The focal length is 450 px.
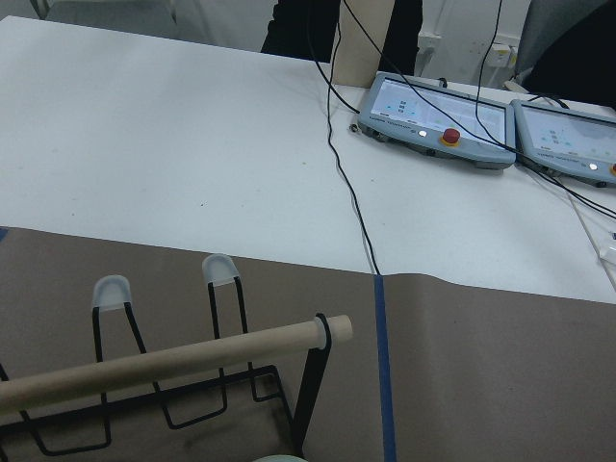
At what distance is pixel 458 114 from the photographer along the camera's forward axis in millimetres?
908

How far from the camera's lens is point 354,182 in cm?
76.6

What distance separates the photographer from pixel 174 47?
1015 mm

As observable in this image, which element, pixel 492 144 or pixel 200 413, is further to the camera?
pixel 492 144

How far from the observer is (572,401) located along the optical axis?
417 millimetres

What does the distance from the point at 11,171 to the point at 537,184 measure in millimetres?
891

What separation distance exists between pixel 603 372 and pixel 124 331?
1.530ft

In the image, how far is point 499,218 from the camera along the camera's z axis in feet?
2.469

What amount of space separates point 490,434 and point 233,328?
24.6 centimetres

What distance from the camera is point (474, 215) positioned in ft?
2.455

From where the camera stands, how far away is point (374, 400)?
395mm

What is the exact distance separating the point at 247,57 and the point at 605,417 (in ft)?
3.078

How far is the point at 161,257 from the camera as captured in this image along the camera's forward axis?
47.2cm

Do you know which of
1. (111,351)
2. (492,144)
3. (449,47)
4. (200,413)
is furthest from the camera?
(449,47)

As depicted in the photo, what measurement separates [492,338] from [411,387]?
11.0 cm

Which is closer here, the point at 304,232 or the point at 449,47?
the point at 304,232

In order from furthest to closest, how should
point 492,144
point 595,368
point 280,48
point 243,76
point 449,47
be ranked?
point 449,47 > point 280,48 > point 243,76 > point 492,144 > point 595,368

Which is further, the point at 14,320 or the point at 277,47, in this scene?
the point at 277,47

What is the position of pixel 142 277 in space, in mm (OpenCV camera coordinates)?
(-167, 44, 452)

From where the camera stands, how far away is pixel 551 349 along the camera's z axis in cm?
45.5

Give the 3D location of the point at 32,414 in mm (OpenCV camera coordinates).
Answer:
(-215, 141, 346)

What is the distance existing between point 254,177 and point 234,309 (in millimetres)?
345

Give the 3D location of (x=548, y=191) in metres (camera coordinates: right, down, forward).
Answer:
(0.440, -0.078, 0.821)
